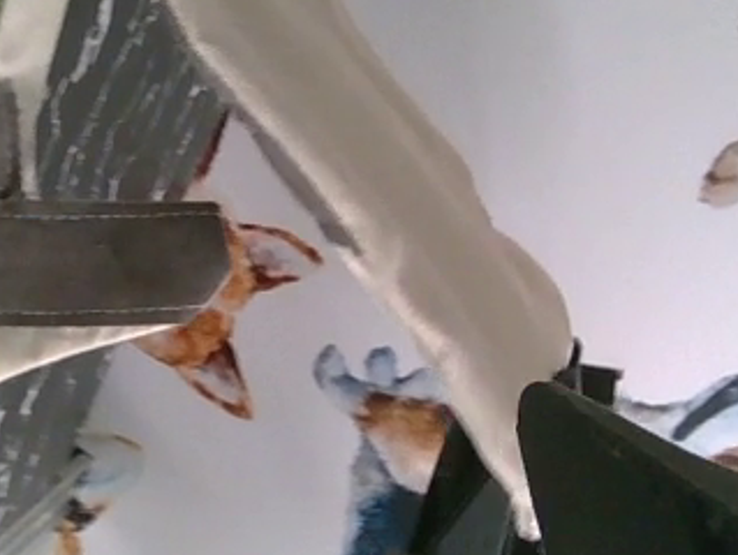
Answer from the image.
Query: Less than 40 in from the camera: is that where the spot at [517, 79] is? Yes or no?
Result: yes
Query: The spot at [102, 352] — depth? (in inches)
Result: around 23 in
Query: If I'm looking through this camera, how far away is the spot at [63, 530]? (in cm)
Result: around 73 cm
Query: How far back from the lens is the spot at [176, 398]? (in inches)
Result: around 27 in
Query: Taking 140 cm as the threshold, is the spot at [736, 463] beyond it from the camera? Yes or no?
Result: no
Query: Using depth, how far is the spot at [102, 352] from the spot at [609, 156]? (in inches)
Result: around 14 in
